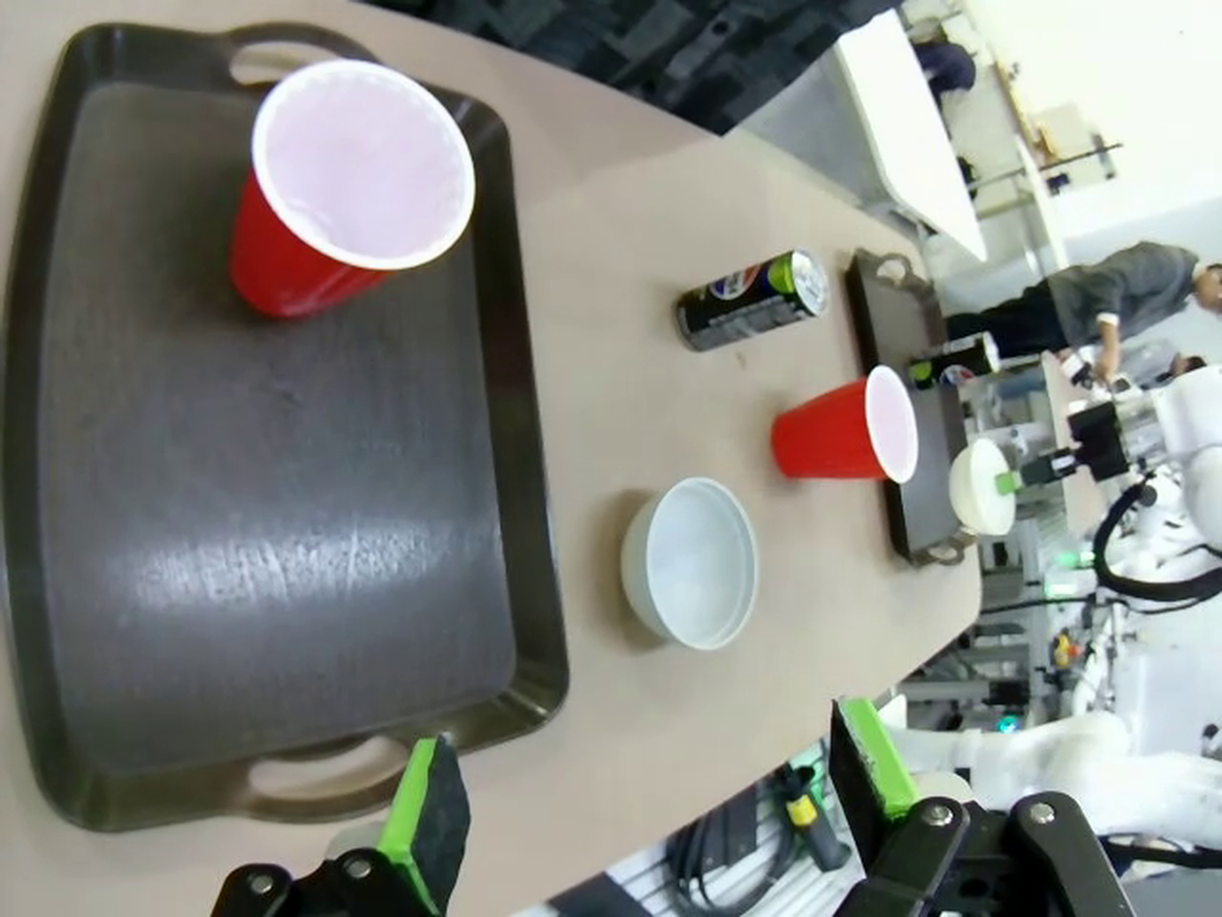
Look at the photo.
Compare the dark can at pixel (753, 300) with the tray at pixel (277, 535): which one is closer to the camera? the tray
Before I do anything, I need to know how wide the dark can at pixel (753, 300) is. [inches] 1.8 in
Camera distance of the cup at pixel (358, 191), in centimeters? 29.7 cm
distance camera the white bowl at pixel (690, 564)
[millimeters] 488 mm
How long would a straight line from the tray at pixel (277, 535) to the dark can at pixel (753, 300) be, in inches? 13.8 in
